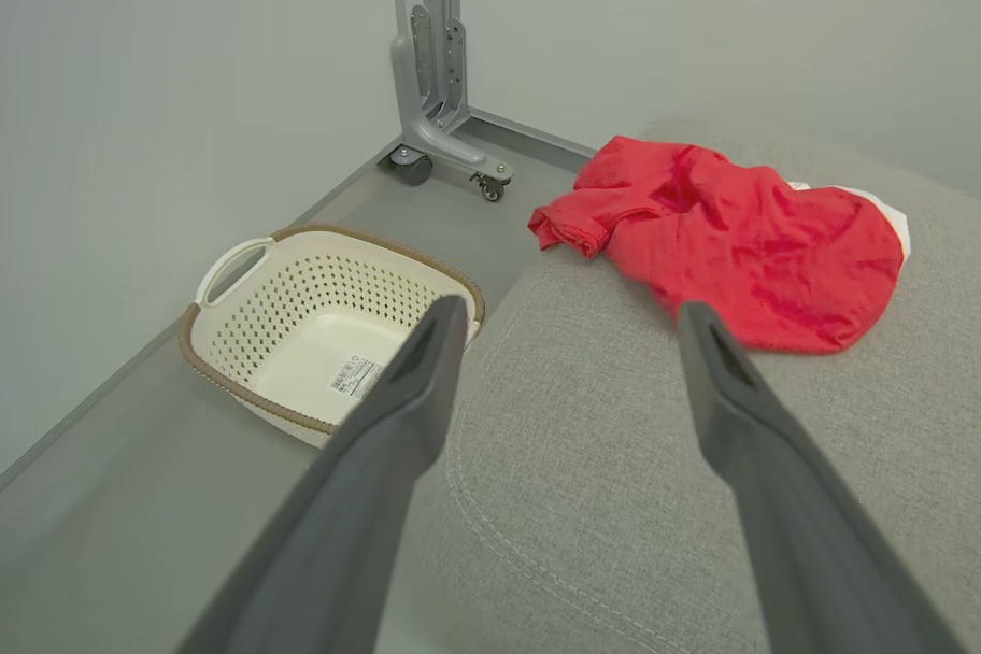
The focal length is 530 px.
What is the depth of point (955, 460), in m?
0.300
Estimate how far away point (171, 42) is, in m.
0.480
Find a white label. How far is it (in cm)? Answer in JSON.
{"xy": [351, 377], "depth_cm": 63.8}
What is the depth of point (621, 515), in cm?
27.8
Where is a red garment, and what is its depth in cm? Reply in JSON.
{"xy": [771, 250], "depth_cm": 36.1}
